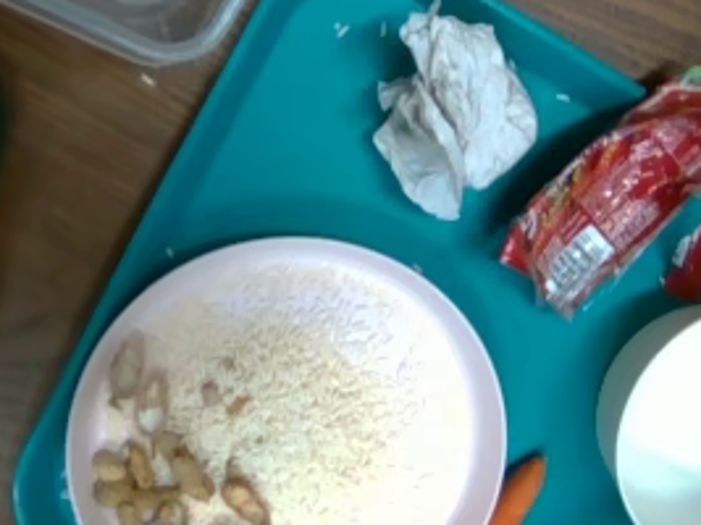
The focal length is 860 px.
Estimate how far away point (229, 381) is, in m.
0.363
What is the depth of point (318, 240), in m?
0.345
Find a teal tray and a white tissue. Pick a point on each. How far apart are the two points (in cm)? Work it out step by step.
Teal tray: pixel (276, 174), depth: about 35.8 cm
White tissue: pixel (458, 135), depth: about 32.8 cm
Offset in the image plane: about 7.2 cm
Depth offset = 35.8 - 32.8 = 3.0 cm
Straight-line distance = sqrt(offset in the image plane^2 + depth offset^2) = sqrt(7.2^2 + 3.0^2) = 7.8 cm
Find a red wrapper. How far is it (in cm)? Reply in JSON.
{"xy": [691, 135], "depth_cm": 35.2}
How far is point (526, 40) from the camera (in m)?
0.353
